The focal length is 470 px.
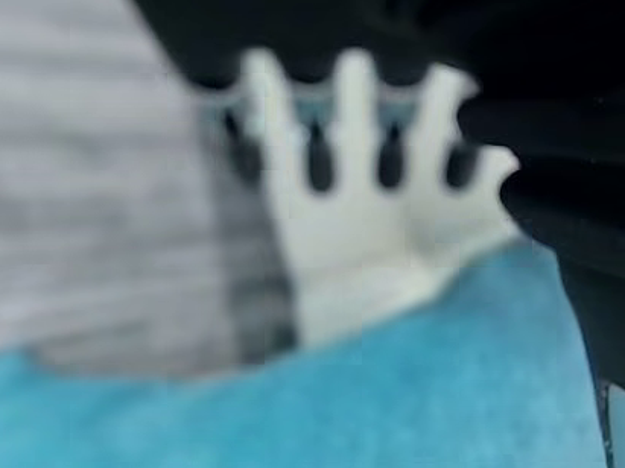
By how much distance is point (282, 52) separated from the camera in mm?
107

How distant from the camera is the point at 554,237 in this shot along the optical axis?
0.066m

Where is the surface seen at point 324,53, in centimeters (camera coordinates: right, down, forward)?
(0.3, -4.1, 11.3)

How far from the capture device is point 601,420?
0.082 m

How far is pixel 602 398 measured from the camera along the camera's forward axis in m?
0.078

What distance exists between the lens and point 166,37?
103 mm

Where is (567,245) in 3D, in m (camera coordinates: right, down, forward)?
(0.036, 0.002, 0.064)

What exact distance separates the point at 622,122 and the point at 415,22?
0.110 feet

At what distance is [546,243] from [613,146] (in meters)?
0.019

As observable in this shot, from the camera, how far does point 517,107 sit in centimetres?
6.3

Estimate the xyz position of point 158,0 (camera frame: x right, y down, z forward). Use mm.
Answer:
(-26, -41, 92)

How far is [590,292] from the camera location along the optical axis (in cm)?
6.9

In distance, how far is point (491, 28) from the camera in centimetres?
6.2

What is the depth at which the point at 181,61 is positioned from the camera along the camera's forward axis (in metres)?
0.112
